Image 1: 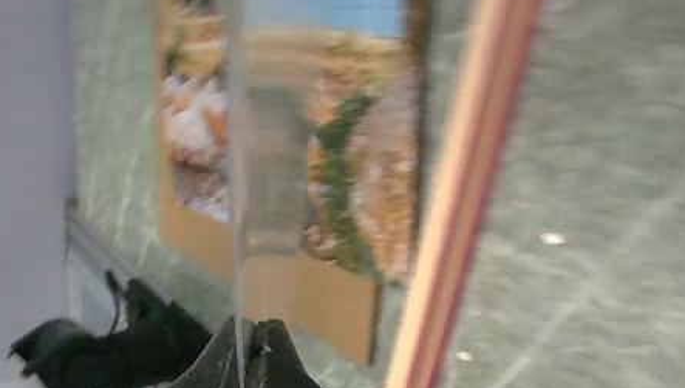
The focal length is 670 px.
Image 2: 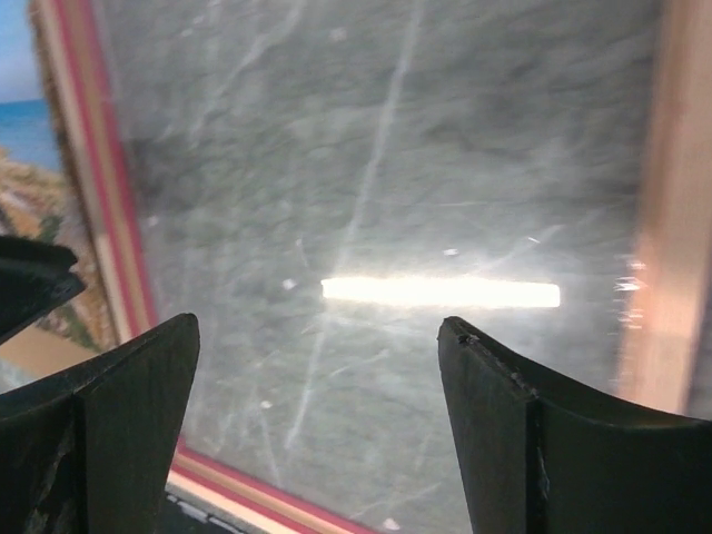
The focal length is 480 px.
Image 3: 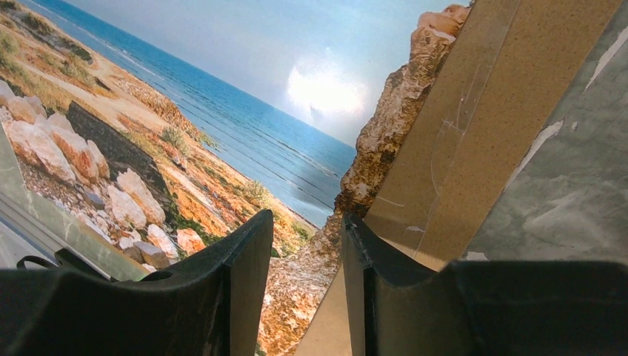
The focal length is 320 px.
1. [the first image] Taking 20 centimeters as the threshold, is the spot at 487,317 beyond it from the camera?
yes
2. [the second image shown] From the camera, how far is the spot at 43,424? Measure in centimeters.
7.0 centimeters
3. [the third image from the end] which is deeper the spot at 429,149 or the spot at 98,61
the spot at 98,61
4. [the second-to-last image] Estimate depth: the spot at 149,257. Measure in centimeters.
32.9 centimeters
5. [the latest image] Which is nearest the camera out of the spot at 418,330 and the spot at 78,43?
the spot at 418,330
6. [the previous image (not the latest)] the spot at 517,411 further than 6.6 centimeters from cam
yes
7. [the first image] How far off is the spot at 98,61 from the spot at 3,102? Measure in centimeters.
13.9 centimeters
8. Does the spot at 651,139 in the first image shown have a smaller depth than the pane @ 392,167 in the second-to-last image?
no
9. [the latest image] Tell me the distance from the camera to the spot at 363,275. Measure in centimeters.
7.5 centimeters
